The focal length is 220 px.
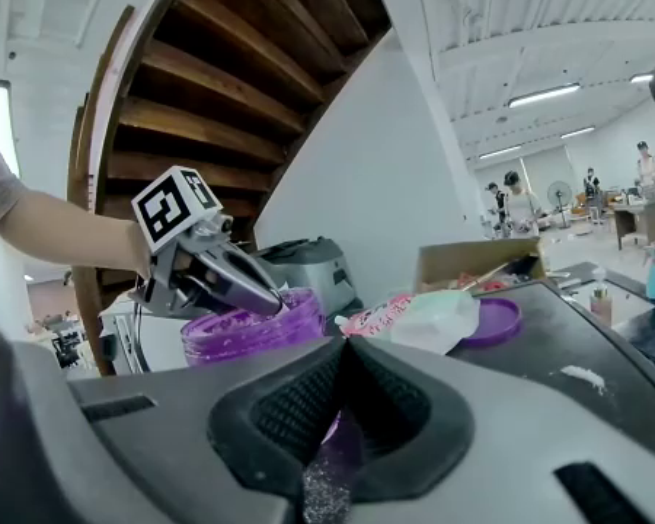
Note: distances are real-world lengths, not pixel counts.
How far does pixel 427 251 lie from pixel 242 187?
1348 millimetres

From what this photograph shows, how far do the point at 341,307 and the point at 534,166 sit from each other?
5172mm

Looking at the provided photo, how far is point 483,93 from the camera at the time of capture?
2080 mm

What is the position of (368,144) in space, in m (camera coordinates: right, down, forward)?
(0.277, -0.808, 1.357)

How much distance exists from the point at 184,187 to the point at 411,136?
146.5cm

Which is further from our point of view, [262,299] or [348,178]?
[348,178]

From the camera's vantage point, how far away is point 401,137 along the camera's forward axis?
1262mm

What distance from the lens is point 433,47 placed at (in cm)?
112.9

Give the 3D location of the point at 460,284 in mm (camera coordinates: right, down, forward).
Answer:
(573, 112, 855)

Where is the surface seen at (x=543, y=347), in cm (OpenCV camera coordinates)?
(29.6, 13.4, 21.9)

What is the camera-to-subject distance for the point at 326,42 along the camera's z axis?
0.994 m

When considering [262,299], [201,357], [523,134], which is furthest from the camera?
[523,134]

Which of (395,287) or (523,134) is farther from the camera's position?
(523,134)

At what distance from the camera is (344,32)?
39.13 inches

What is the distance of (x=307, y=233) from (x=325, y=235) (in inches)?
5.98

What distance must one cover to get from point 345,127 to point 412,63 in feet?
2.350

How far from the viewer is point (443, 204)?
4.110 feet

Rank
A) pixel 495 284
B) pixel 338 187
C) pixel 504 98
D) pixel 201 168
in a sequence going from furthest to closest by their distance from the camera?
pixel 504 98 > pixel 338 187 > pixel 201 168 > pixel 495 284

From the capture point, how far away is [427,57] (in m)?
1.244

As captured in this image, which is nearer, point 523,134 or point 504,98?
point 504,98

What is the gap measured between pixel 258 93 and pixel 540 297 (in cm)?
159.3

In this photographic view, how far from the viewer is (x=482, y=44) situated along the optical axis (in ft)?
3.888

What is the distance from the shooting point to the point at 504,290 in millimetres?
427
